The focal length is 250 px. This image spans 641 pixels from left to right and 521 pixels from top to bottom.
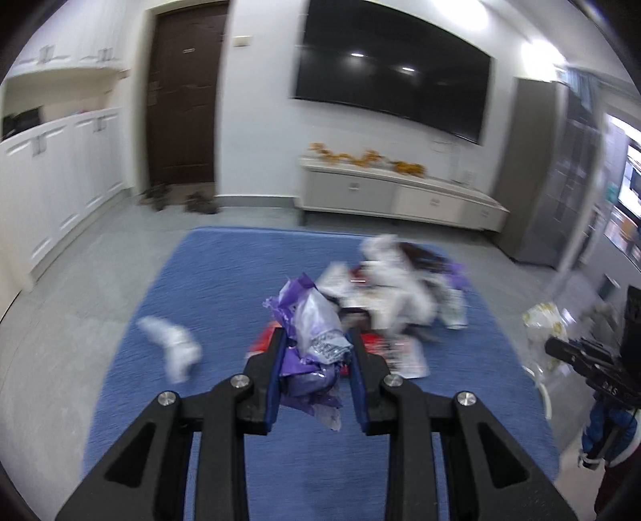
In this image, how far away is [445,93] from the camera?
1.316 metres

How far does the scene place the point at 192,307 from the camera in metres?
0.314

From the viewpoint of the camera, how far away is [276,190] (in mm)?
1771

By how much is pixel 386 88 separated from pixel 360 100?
22.0 centimetres

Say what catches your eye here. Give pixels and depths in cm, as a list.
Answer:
- white TV cabinet [396, 196]: 158.4 cm
- blue rug [224, 289]: 35.5 cm
- white crumpled bag [172, 348]: 22.7 cm
- dark screen [393, 76]: 125.1 cm

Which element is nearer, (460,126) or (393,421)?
(393,421)

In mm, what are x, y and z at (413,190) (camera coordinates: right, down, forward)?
(675, -555, 1569)

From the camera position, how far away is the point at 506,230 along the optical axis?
174.8 cm

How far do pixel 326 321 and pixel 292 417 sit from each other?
17.4 cm

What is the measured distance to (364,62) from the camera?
1184mm

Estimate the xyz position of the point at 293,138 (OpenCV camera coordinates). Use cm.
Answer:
(-16.1, -92.7, 154.6)

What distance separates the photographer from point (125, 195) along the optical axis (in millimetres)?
1882

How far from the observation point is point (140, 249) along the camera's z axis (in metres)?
1.237

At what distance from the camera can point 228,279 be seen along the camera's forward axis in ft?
1.235

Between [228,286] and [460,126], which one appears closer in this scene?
[228,286]

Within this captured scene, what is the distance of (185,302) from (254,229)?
24.0 cm

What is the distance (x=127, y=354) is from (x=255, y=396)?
0.273 m

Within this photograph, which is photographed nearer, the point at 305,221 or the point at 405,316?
the point at 405,316
